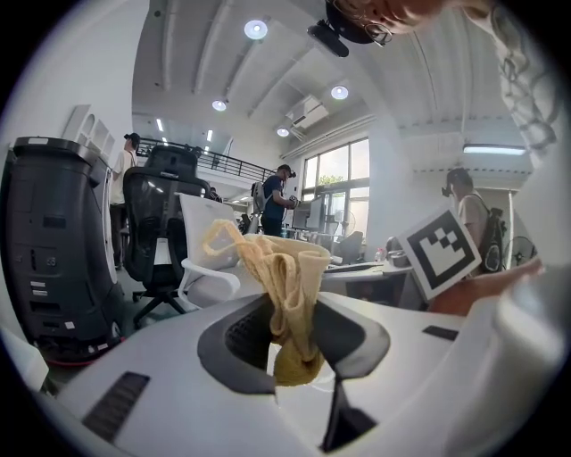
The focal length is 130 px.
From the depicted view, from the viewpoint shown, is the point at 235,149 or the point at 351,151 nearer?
the point at 351,151

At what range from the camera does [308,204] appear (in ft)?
6.376

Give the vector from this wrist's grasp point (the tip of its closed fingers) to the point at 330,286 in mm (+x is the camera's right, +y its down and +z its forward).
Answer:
(43, 16, 38)

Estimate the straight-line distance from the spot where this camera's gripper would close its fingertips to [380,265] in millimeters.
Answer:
122

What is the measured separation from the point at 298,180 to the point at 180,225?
5911 mm

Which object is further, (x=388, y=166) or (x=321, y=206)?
(x=388, y=166)

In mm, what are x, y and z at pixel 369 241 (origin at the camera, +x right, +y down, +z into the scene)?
(2503, 403, 3706)

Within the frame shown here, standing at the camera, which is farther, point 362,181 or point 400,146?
point 362,181

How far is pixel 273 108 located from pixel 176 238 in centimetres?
618.6

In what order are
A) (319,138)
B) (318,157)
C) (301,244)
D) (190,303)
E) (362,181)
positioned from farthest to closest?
1. (318,157)
2. (319,138)
3. (362,181)
4. (190,303)
5. (301,244)

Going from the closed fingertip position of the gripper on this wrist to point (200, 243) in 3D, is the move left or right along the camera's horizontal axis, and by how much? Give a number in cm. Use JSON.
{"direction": "left", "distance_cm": 43.9}

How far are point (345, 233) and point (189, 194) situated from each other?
4745 mm

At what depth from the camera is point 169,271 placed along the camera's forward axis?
619 millimetres

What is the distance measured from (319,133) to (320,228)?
16.527ft

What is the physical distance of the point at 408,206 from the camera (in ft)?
9.431

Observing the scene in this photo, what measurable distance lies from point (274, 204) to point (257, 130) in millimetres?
5764

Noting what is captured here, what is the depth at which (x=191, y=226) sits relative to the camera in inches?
22.04

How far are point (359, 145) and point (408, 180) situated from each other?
228.9 cm

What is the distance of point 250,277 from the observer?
2.565 ft

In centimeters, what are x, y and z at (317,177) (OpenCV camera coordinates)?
(131.2, -222.3, 559.6)

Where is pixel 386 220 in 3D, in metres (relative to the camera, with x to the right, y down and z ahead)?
(2.840, -0.206, 3.339)

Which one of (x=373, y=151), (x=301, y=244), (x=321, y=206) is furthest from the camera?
(x=373, y=151)

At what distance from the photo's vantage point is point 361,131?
374.5 centimetres

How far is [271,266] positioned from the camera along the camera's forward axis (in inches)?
3.42

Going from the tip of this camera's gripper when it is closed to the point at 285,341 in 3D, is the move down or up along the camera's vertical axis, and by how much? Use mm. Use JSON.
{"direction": "down", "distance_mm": 30}

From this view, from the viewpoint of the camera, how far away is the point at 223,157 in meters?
4.966

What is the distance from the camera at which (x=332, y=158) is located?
5.046 metres
